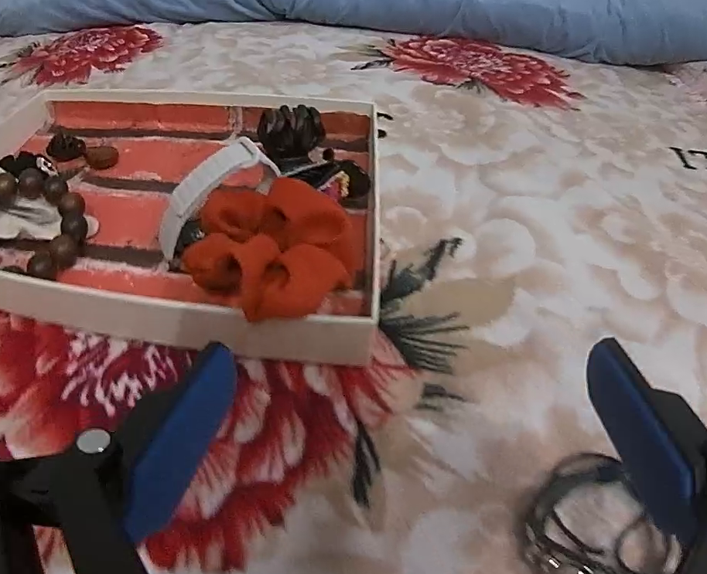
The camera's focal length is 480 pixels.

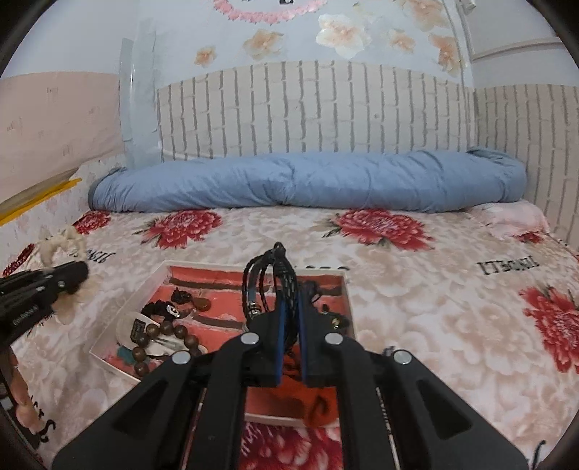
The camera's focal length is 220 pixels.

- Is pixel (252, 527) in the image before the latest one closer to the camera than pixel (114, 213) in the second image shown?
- yes
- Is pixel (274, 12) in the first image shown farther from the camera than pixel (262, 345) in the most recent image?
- yes
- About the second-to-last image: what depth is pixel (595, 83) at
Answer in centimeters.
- roughly 56.8 cm
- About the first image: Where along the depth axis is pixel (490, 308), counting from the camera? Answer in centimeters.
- roughly 25.7 cm
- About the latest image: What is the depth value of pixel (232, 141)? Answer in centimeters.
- roughly 103.8 cm
